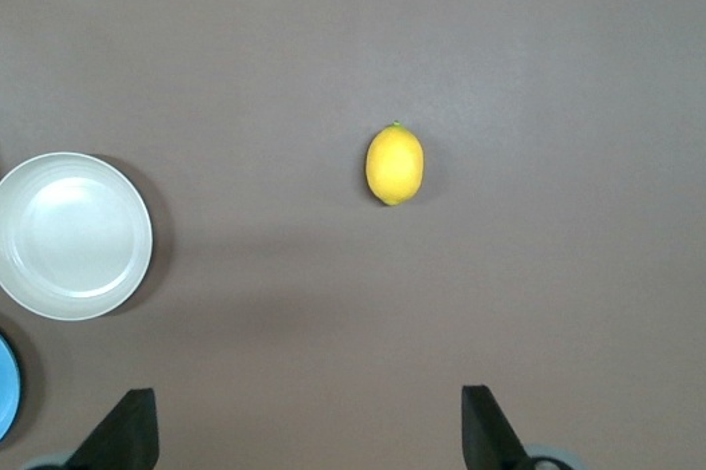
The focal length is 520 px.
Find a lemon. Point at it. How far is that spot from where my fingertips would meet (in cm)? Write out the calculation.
Where the fingertips would meet: pixel (310, 394), depth ≈ 16.4 cm
Lemon: pixel (397, 157), depth ≈ 56.2 cm
Ahead = object depth - fingertip depth = 56.2 - 16.4 = 39.8 cm
Right of the fingertips ≈ 6.7 cm
Down from the fingertips ≈ -11.2 cm
Distance = √(ahead² + right² + down²) = √(39.8² + 6.7² + (-11.2)²) = 41.9 cm
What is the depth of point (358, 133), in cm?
62.0
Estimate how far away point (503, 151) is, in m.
0.621
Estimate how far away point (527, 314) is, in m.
0.635
